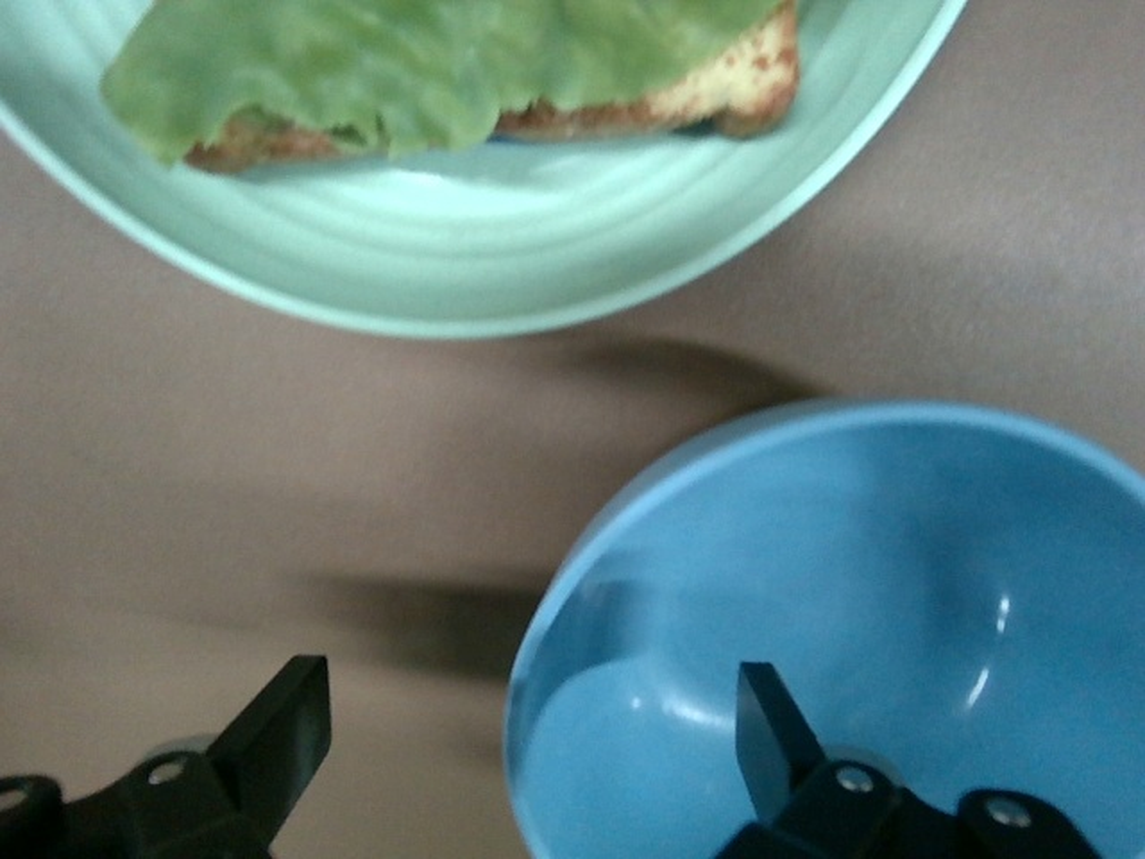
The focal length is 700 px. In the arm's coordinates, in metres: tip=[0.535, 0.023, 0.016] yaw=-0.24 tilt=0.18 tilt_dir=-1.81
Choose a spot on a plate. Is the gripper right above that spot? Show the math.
Plate: at (494, 240)
Going straight down, the gripper lands at: (534, 699)
Gap right in the image: about -0.005 m
Gap up in the image: about 0.106 m
Image right, in the arm's axes = (cos(yaw), sin(yaw)) = (cos(-0.24), sin(-0.24)) = (0.971, -0.238)
Image up, in the arm's axes = (-sin(yaw), cos(yaw)) = (0.238, 0.971)
Move = gap right * image right + gap up * image up = -0.005 * (0.971, -0.238) + 0.106 * (0.238, 0.971) = (0.020, 0.104) m
Target = tip + move = (0.535, 0.023) + (0.020, 0.104) = (0.555, 0.127) m
Distance to move = sqrt(0.020^2 + 0.104^2) = 0.106 m
Lined up (within 0.02 m)? 0.106 >= 0.02, so no
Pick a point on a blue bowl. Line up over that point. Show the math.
Blue bowl: at (932, 562)
Going straight down, the gripper lands at: (534, 699)
Gap right in the image: about 0.099 m
Gap up in the image: about 0.026 m
Image right, in the arm's axes = (cos(yaw), sin(yaw)) = (cos(-0.24), sin(-0.24)) = (0.971, -0.238)
Image up, in the arm's axes = (-sin(yaw), cos(yaw)) = (0.238, 0.971)
Move = gap right * image right + gap up * image up = 0.099 * (0.971, -0.238) + 0.026 * (0.238, 0.971) = (0.102, 0.002) m
Target = tip + move = (0.535, 0.023) + (0.102, 0.002) = (0.637, 0.025) m
Distance to move = sqrt(0.102^2 + 0.002^2) = 0.102 m
Lined up already (within 0.02 m)? 0.102 >= 0.02, so no
